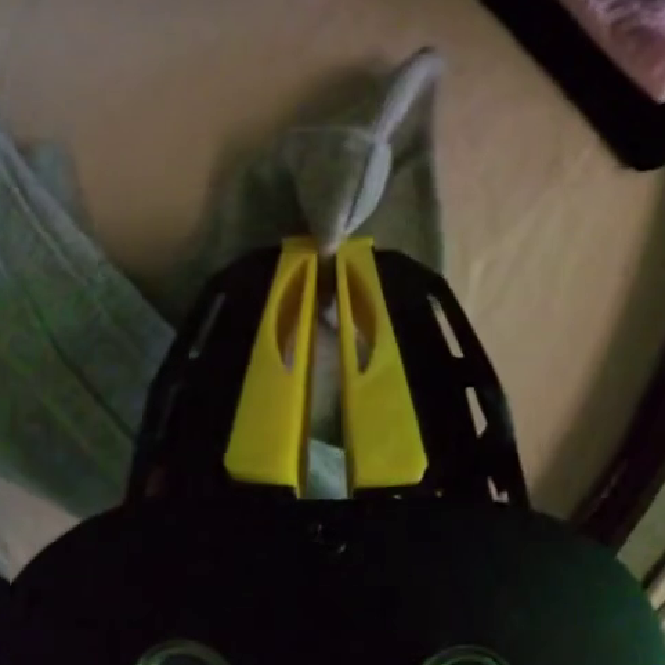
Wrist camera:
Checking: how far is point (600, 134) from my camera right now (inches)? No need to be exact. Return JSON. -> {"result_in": 11}
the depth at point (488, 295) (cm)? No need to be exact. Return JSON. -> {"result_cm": 30}
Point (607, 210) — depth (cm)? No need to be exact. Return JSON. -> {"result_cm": 29}
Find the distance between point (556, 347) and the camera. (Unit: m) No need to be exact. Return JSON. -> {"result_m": 0.30}
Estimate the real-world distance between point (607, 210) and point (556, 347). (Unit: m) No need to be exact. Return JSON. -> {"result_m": 0.13}
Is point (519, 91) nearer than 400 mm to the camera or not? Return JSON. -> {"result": true}
